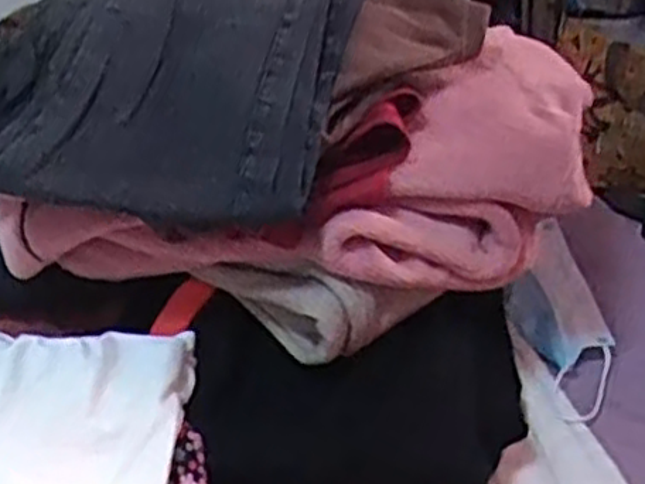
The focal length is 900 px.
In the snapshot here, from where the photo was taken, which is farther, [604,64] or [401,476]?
[604,64]

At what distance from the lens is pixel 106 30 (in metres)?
0.697

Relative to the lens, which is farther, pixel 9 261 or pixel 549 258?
pixel 549 258

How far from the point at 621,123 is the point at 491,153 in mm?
954

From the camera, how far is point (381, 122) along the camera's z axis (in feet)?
2.180

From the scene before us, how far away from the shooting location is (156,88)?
26.44 inches

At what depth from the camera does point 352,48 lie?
2.233 ft

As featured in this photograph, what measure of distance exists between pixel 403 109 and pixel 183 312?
237mm

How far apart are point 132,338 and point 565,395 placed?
14.59 inches

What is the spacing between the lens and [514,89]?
0.720 metres

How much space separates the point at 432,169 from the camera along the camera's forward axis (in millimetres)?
682

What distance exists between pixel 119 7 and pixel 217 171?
0.587 ft

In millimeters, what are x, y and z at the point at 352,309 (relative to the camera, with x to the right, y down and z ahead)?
(22, 49, 666)

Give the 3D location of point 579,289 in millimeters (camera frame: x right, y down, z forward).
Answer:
(239, 44, 851)

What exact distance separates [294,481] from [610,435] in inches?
10.27

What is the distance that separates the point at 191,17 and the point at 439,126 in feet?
0.688

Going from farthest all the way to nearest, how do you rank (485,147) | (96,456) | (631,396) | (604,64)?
(604,64) → (631,396) → (485,147) → (96,456)

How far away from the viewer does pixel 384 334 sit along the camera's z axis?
2.295ft

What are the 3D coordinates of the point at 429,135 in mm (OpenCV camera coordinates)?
(81, -81, 687)

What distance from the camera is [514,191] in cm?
68.4

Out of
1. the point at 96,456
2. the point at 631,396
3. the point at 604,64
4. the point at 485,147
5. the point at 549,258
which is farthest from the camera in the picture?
the point at 604,64

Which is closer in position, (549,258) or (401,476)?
(401,476)

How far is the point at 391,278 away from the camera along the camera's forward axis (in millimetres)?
666
